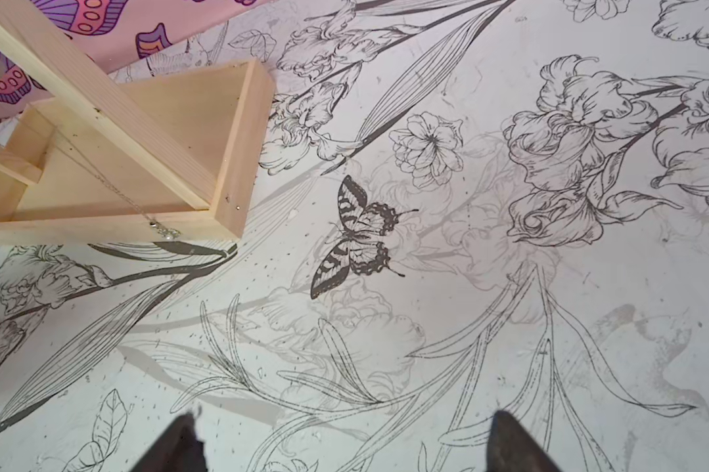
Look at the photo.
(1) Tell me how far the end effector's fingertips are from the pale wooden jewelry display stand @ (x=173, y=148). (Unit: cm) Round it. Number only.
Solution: 25
